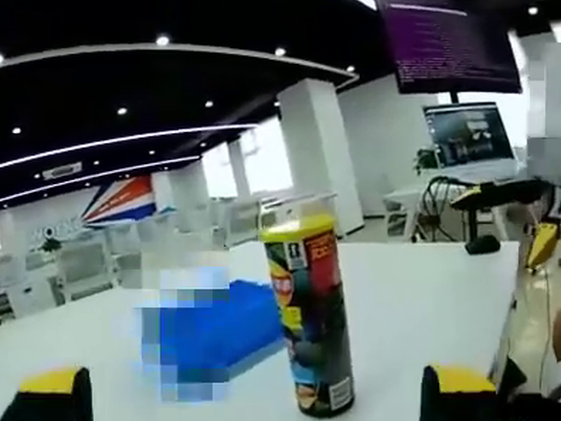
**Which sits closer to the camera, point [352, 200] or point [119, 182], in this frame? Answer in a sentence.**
It's point [352, 200].

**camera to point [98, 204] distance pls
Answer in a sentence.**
It's about 17.7 ft away.

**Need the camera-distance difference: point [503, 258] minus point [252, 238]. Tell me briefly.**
Close to -8.7 ft.

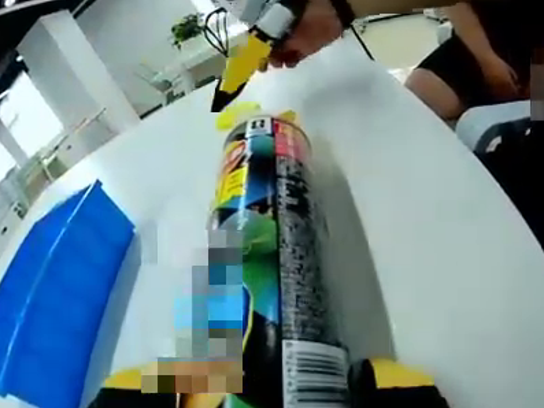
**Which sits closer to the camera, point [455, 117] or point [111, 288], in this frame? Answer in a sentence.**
It's point [111, 288].

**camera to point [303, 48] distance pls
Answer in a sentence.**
It's about 1.0 ft away.

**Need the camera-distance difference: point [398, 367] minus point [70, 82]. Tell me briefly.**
Close to -10.2 ft.

